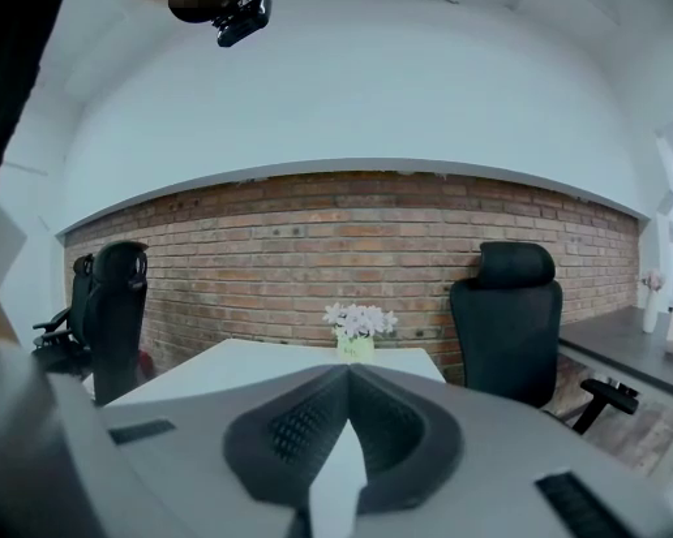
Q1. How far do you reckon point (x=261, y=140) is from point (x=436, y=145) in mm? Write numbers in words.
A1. Six hundred forty-seven millimetres.

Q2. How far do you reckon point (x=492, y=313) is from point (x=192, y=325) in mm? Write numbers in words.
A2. One thousand three hundred thirty-two millimetres.

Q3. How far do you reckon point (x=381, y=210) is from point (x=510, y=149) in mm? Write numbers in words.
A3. Six hundred millimetres.

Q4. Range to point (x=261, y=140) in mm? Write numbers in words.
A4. Six hundred fifty-two millimetres.

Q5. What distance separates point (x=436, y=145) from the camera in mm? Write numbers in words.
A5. Five hundred eighty millimetres.

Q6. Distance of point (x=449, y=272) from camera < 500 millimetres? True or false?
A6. False.

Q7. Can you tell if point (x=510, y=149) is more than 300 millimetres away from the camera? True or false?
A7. True.

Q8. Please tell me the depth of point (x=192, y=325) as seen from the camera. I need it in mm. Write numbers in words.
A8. Eight hundred sixty-seven millimetres.

